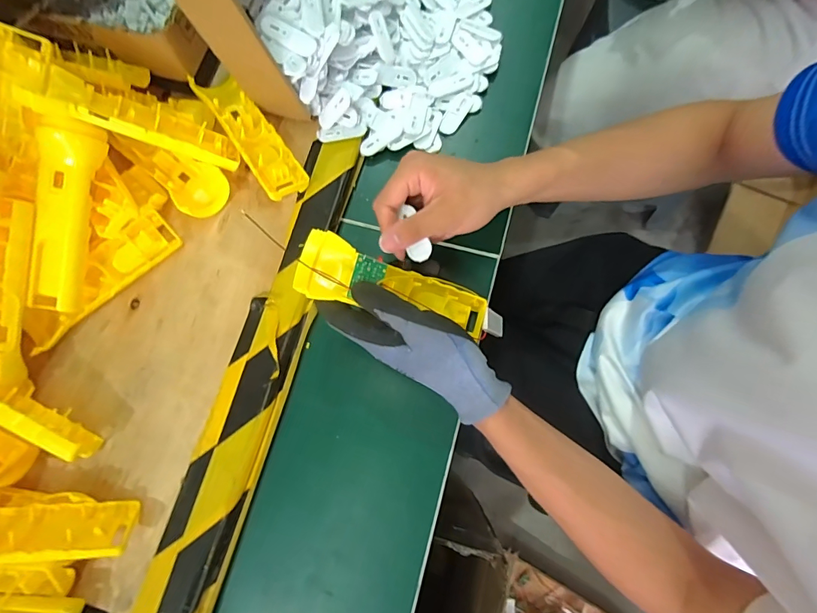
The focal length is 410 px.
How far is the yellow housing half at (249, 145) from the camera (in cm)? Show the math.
Opposite edges: (190, 77), (279, 201)
Real size: about 15.2 cm
Apparent size = sqrt((279 - 190)^2 + (201 - 77)^2) = 153 px
Depth = focal length * real size / apparent size = 410 * 15.2 / 153 = 40.7 cm
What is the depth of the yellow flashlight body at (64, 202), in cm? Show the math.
Opposite edges: (72, 120), (65, 313)
Real size: about 16.7 cm
Apparent size = sqrt((72 - 65)^2 + (313 - 120)^2) = 193 px
Depth = focal length * real size / apparent size = 410 * 16.7 / 193 = 35.5 cm
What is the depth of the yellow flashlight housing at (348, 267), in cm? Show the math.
Opposite edges: (298, 258), (485, 320)
Real size: about 16.4 cm
Apparent size = sqrt((485 - 298)^2 + (320 - 258)^2) = 197 px
Depth = focal length * real size / apparent size = 410 * 16.4 / 197 = 34.1 cm
